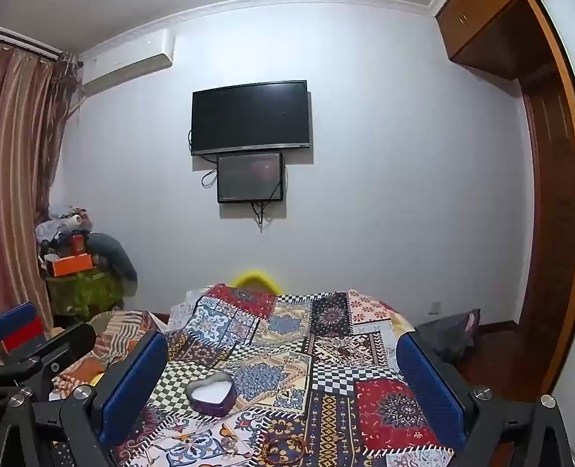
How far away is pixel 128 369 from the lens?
0.074 metres

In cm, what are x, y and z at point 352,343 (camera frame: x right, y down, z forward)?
(19.6, 32.6, 75.2)

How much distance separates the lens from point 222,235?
1701 millimetres

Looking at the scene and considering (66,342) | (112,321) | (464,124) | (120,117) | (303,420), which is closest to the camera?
(66,342)

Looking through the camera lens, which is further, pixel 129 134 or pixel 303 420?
pixel 129 134

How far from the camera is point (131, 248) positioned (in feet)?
5.741

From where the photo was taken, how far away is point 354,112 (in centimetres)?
155.9

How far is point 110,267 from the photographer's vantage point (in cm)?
159.4

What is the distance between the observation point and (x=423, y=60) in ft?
4.828

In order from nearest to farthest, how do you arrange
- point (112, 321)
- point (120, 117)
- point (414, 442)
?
point (414, 442) → point (112, 321) → point (120, 117)

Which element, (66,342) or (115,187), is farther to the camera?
(115,187)

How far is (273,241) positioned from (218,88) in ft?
3.455

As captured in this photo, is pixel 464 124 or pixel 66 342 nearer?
pixel 66 342

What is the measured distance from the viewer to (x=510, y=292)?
62.97 inches

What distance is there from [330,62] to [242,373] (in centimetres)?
178.8

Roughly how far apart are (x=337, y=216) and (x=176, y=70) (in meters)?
1.532

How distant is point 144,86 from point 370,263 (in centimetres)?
204.2

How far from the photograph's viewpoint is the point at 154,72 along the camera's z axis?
161.1 cm

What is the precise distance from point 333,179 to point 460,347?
1.308m

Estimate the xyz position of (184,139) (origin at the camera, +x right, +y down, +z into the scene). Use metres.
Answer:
(-0.676, -0.637, 1.651)

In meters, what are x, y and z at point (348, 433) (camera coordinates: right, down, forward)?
(0.100, 0.310, 0.336)

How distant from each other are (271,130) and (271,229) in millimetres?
600

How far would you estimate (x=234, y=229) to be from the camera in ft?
5.552
